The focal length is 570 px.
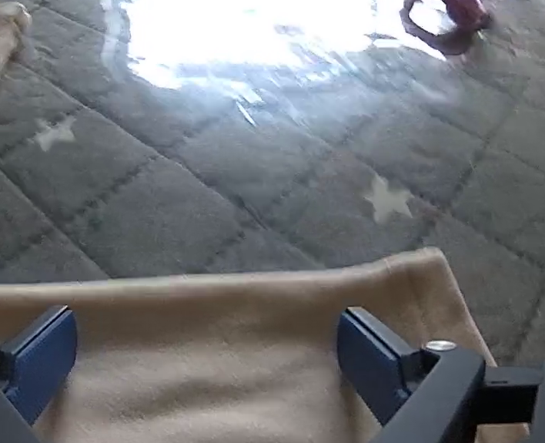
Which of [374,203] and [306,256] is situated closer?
[306,256]

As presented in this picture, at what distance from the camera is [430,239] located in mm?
213

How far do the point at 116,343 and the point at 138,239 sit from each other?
47 millimetres

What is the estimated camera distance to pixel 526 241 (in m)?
0.216

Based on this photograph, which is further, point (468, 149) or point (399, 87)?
point (399, 87)

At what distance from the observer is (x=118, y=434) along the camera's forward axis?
14.8 cm

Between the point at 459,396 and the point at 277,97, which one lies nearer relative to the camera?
the point at 459,396

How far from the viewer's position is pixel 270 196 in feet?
0.731

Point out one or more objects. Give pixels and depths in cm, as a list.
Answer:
- worktop (284, 146): 24.4 cm

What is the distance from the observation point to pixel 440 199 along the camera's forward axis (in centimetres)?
22.9

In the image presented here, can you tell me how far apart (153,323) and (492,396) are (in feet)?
0.361

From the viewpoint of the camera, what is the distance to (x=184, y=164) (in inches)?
9.13

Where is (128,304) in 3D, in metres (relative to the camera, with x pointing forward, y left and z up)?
(0.171, 0.044, -0.026)

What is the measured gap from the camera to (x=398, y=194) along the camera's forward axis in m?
0.230

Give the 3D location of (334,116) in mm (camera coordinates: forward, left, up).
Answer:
(263, -29, 48)

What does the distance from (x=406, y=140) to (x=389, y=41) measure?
97 mm

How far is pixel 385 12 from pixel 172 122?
0.180 m

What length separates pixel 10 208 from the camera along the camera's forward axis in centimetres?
20.6
